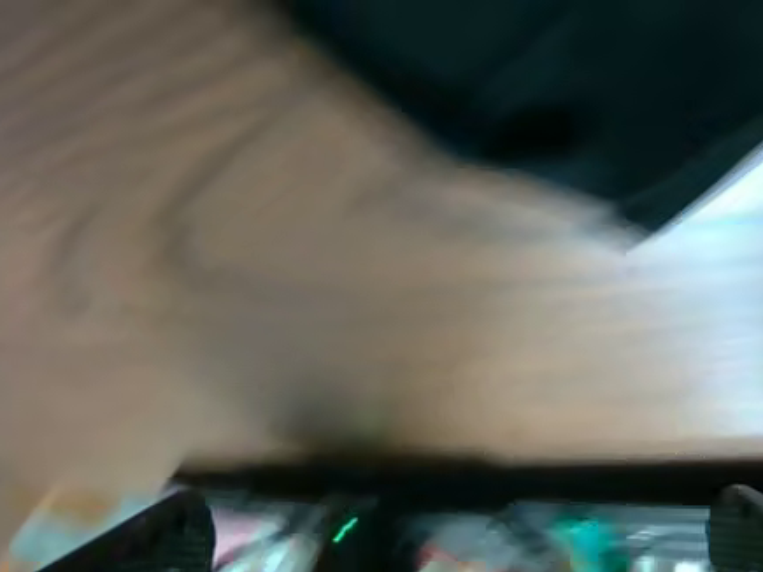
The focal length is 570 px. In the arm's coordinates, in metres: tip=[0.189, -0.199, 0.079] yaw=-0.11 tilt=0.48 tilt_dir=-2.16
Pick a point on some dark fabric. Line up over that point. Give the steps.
Dark fabric: at (611, 95)
Going straight down, the gripper lands at: (540, 188)
Offset right in the image ≈ 0.013 m
Offset up in the image ≈ 0.030 m
Image right, in the arm's axes = (cos(yaw), sin(yaw)) = (cos(-0.11), sin(-0.11)) = (0.994, -0.110)
Image up, in the arm's axes = (-sin(yaw), cos(yaw)) = (0.110, 0.994)
Move = offset right × image right + offset up × image up = 0.013 × (0.994, -0.110) + 0.030 × (0.110, 0.994) = (0.016, 0.028) m
Goal = tip + move = (0.189, -0.199) + (0.016, 0.028) = (0.205, -0.171) m
Length of the move = √(0.016² + 0.028²) = 0.032 m
Lined up to begin with (within 0.02 m)? 0.032 ≥ 0.02, so no
